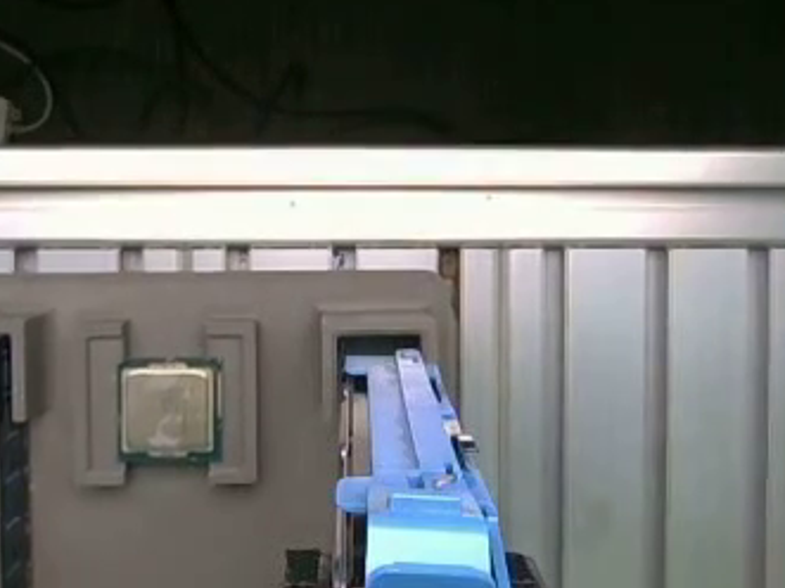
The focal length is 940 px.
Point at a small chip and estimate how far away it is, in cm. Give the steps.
Position in the image: (167, 392)
Opposite edges: (170, 361), (170, 461)
Size in pixels = 461 - 361 = 100 px
Actual size: about 3.6 cm
Depth = focal length * actual size / size in pixels = 940 * 3.6 / 100 = 33.8 cm
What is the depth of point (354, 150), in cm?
35.5
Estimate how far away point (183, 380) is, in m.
0.332
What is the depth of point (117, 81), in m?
1.180
